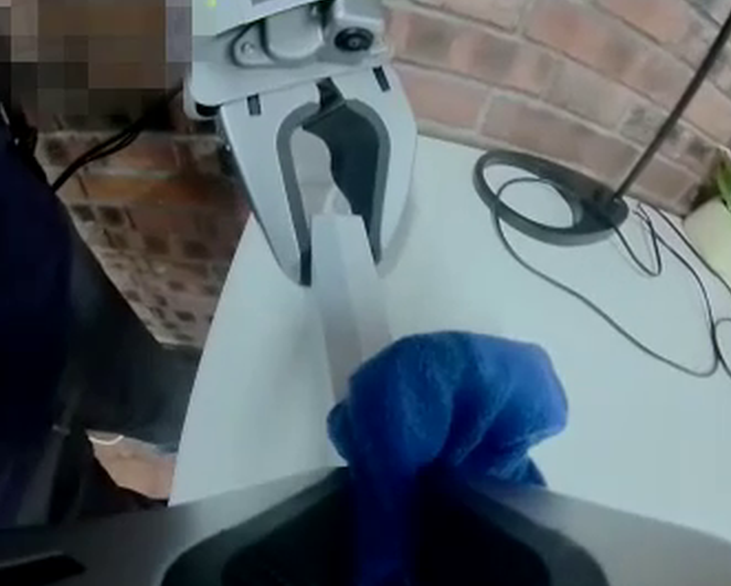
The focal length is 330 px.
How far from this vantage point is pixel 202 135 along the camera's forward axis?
1.238 ft

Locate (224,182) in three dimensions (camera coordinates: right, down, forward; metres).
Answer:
(-0.197, -0.152, 0.435)

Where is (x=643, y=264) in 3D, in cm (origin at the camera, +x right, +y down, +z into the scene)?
(32.4, -3.4, 31.2)

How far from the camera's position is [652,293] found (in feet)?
0.94

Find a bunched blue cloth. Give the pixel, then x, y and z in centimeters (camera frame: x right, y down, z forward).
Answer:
[429,430], at (2.1, 4.5, 10.3)

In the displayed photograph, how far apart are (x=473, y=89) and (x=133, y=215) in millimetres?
531

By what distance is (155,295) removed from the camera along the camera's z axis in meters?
0.67

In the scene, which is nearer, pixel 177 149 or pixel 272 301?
pixel 272 301

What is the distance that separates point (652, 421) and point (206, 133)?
550mm

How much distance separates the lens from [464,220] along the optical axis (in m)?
0.29

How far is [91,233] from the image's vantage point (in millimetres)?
516

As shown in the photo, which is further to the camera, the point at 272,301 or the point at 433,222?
the point at 433,222

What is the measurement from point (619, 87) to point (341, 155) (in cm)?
35.6

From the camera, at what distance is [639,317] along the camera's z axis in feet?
0.85

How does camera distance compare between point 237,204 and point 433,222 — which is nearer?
point 433,222

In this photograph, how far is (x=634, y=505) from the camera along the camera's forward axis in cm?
16.0

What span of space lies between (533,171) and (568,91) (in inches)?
4.07

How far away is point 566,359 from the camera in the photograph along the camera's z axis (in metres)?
0.22
